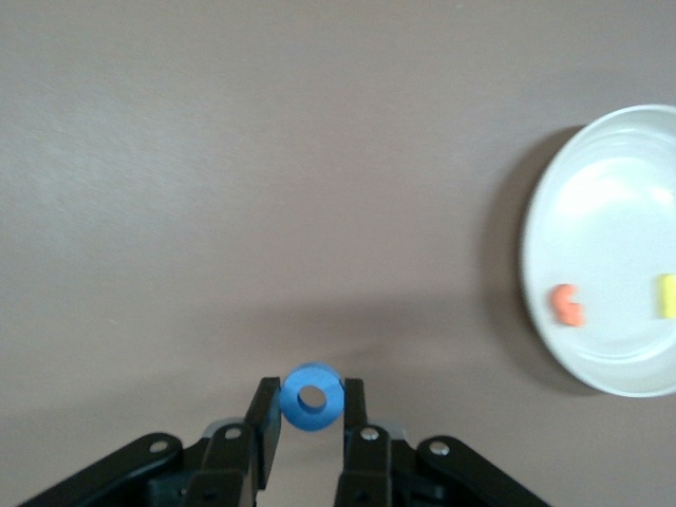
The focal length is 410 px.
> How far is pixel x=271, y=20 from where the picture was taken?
9.7 inches.
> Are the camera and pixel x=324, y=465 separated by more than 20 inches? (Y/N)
N.
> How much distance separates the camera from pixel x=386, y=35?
10.2 inches.
